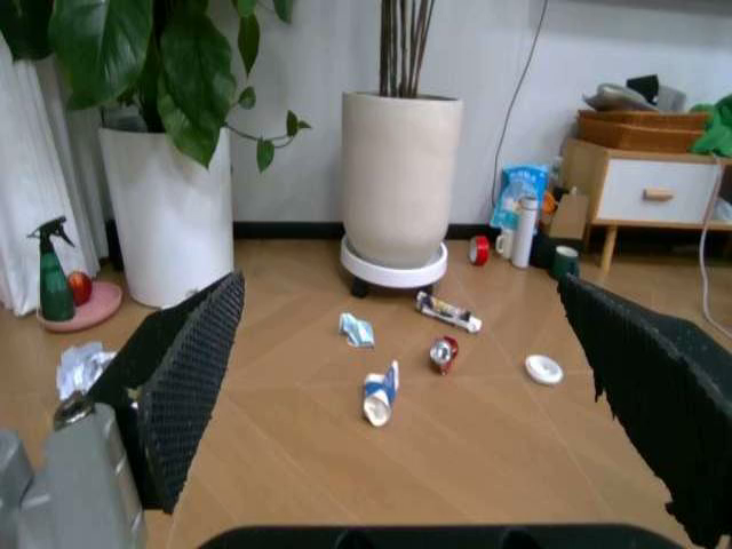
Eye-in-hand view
- the tube at pixel x=447, y=311 distance from lens: 116.5 cm
- camera depth of the white lid at pixel x=544, y=368: 99.7 cm
- depth margin point x=531, y=291 over point x=176, y=41: 46.2 cm
- sensor-to-blue-white wrapper at pixel x=379, y=396 distance: 82.4 cm
- point x=626, y=510/point x=657, y=288 closer to camera: point x=626, y=510
- distance from camera to point x=213, y=157: 110.6 cm
- camera-to-point x=699, y=278 distance: 155.0 cm
